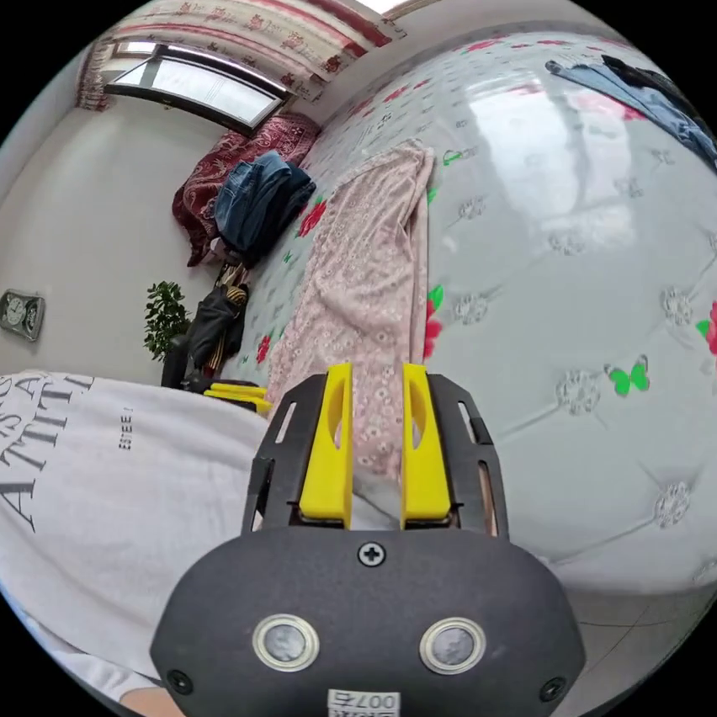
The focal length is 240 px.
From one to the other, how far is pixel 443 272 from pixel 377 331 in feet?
0.302

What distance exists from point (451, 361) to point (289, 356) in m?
0.259

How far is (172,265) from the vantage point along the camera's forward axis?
119.0 cm

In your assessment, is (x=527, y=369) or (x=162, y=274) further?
(x=162, y=274)

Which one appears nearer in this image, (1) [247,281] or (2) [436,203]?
(2) [436,203]

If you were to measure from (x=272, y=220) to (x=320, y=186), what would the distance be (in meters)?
0.194

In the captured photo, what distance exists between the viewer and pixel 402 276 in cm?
25.5

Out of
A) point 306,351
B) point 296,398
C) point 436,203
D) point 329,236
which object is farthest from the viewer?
point 329,236

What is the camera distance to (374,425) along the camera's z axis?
22.0 centimetres

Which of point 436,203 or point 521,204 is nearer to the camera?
point 521,204

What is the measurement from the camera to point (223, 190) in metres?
0.652

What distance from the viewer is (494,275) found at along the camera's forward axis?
180 millimetres

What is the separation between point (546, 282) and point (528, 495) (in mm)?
156

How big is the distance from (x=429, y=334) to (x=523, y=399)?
10.1 centimetres

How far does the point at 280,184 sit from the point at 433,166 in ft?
1.754

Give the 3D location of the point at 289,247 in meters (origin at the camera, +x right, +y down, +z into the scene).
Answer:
(-0.197, -0.320, 0.630)

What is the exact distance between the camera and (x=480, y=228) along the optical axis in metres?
0.201

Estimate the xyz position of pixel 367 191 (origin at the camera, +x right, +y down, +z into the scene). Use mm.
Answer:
(16, -317, 388)

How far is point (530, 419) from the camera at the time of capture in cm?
13.2

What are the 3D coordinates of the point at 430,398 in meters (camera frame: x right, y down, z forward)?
(0.029, 0.016, 0.092)

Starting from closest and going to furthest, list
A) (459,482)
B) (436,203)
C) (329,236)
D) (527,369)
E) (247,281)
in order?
(459,482) < (527,369) < (436,203) < (329,236) < (247,281)

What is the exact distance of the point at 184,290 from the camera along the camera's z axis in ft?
4.163

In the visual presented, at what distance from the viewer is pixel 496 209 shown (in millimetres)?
191
